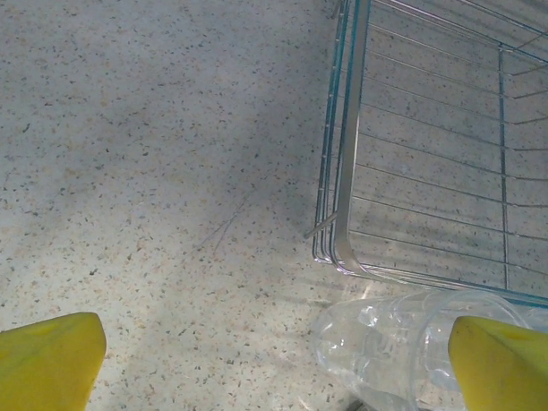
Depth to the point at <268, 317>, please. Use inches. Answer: 11.0
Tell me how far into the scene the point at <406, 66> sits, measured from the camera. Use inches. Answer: 14.9
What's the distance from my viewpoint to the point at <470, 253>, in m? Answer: 0.350
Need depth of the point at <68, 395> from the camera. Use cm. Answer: 7.9
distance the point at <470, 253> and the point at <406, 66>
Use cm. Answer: 20.9
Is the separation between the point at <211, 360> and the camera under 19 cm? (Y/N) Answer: N.
